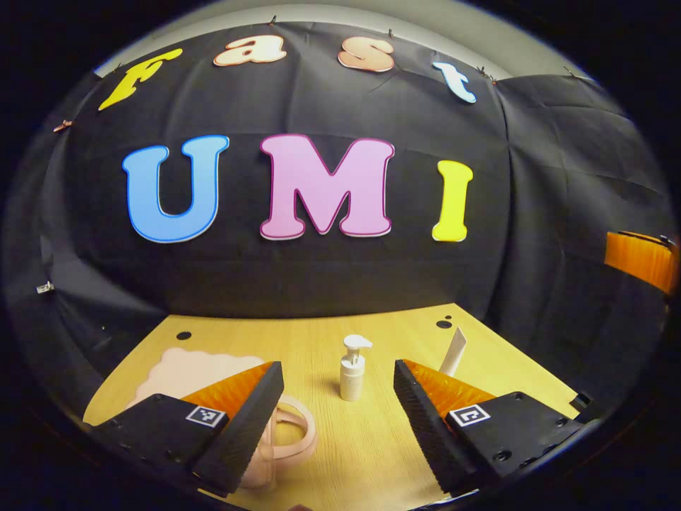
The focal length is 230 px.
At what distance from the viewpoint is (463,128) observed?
0.607m

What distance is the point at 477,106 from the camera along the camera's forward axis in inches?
23.30

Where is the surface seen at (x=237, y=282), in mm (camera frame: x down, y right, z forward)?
(89, -302, 621)

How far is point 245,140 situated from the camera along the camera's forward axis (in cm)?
49.1

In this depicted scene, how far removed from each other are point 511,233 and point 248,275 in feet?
3.283

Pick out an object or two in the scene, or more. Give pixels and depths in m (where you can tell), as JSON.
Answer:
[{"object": "pale pink suitcase", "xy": [190, 365]}, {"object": "slim white tube", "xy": [453, 352], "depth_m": 0.369}, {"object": "light wood-grain tabletop", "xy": [375, 454]}, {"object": "small white pump bottle", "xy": [352, 370], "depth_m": 0.351}]

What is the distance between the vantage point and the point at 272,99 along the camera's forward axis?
470mm

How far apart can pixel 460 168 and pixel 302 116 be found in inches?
20.68

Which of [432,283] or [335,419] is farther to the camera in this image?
[432,283]

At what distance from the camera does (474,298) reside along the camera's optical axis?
0.807m

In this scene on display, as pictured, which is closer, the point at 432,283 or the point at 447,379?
the point at 447,379

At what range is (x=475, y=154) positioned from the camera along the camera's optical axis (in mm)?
643

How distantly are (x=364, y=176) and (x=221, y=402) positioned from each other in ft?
2.012

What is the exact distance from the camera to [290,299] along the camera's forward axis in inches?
26.42

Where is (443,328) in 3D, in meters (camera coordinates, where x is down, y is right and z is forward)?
(0.266, 0.330, 0.649)

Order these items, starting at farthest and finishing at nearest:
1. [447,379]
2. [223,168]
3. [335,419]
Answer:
[223,168] → [335,419] → [447,379]

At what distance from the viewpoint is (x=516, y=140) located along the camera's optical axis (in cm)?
62.9

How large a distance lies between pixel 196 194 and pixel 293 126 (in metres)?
0.325
